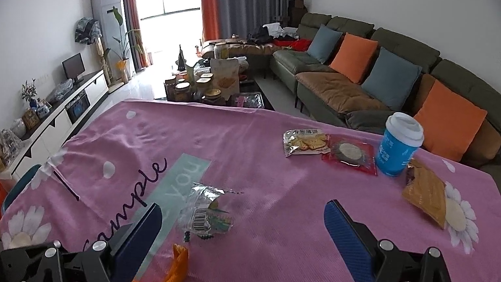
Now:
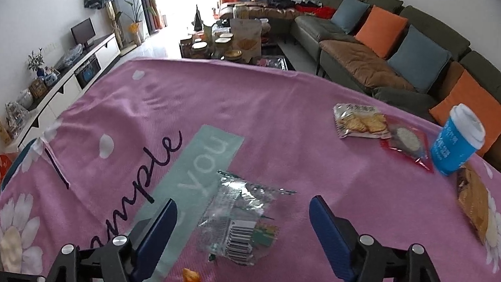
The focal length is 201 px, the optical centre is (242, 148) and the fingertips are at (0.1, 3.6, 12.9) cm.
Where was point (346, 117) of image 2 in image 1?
[291, 140]
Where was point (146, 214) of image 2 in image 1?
[141, 214]
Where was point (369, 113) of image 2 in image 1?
[312, 135]
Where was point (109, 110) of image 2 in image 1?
[109, 142]
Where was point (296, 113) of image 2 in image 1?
[252, 140]
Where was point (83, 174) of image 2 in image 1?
[91, 190]
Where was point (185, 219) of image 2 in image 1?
[169, 215]
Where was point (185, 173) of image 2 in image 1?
[169, 186]
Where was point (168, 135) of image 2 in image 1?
[156, 161]
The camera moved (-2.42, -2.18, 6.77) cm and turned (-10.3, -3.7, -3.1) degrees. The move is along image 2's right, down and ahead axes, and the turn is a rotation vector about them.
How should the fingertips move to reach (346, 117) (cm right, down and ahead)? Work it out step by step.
Same point in image 1: (291, 140)
Lens distortion: too large to triangulate
Estimated depth ≈ 19.8 cm
Right of the camera ≈ 11.4 cm
Down from the camera ≈ -3.4 cm
From the fingertips = (right, down, depth) - fingertips = (11.4, -3.4, 19.8) - (0.1, 3.6, 12.9) = (11.3, -7.0, 6.9) cm
Is that point where the fingertips would close? no
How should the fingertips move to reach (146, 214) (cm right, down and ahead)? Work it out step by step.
Same point in image 1: (141, 214)
Lens distortion: large, but it mostly cancels out here
Corrected for the turn = (141, 214) rotated by (10.3, 3.7, 3.1) degrees = (158, 170)
Shift in y = 170 - 214 = -44 px
Pixels from centre = 170 - 148 = 22 px
Depth = (focal length * move down - pixels from centre * move ahead) / shift = (201 * (-2.18) - 22 * 6.77) / (-44) = (-438.18 - 148.94) / (-44) = -587.12 / (-44) = 13.3 cm
Right of the camera ≈ -7.3 cm
Down from the camera ≈ 5.0 cm
From the fingertips = (right, down, depth) - fingertips = (-7.3, 5.0, 13.3) - (0.1, 3.6, 12.9) = (-7.4, 1.4, 0.4) cm
Is that point where the fingertips would close? no
